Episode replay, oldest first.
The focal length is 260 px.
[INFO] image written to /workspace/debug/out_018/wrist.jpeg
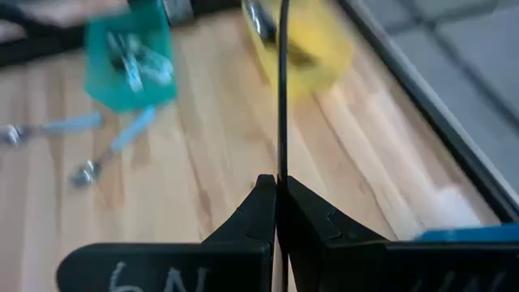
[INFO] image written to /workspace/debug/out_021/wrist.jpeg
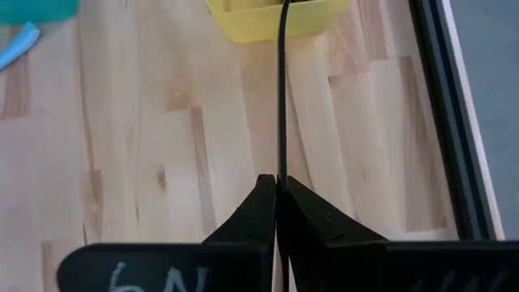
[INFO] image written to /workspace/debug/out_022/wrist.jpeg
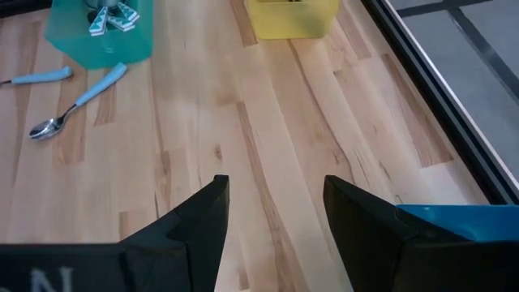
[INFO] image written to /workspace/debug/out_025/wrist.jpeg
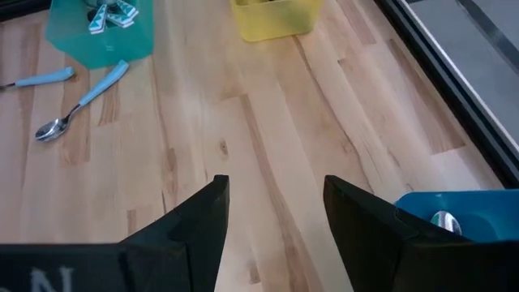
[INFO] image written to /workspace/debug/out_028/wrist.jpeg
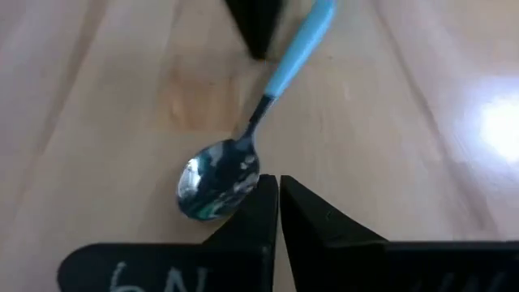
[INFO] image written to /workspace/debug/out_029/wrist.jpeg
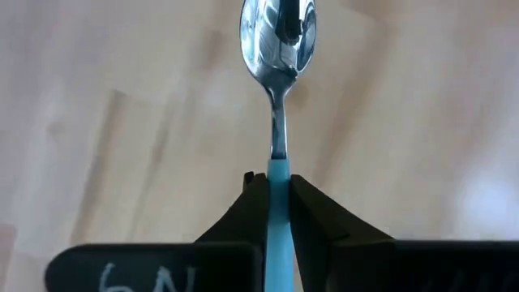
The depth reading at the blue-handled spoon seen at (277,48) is 9.5 cm.
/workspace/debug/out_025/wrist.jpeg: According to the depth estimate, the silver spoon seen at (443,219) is 24.5 cm from the camera.
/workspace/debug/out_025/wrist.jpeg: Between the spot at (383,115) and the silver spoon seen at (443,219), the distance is 13.2 cm.
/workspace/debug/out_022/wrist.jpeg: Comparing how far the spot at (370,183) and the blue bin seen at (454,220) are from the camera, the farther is the spot at (370,183).
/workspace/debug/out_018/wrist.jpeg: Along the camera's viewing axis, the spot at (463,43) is 158.3 cm out.
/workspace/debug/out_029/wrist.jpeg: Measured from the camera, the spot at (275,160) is 9.8 cm away.
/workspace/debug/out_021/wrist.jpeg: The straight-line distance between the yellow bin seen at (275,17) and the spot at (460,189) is 22.9 cm.
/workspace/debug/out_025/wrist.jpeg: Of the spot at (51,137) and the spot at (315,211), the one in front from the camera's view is the spot at (315,211).
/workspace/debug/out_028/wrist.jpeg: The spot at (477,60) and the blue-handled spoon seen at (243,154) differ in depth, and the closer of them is the blue-handled spoon seen at (243,154).
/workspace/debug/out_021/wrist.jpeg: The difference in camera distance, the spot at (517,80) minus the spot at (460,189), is 80.4 cm.
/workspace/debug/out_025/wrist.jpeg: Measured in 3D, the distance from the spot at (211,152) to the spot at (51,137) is 22.4 cm.
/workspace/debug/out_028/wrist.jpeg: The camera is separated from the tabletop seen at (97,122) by 12.4 cm.
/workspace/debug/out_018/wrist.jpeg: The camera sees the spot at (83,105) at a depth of 44.2 cm.
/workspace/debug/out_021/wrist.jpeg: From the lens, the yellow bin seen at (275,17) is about 22.8 cm away.
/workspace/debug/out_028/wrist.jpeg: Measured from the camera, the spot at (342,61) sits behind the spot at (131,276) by 12.4 cm.
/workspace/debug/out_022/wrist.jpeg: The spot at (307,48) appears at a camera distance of 39.2 cm.
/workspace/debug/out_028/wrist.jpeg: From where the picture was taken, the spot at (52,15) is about 16.1 cm away.
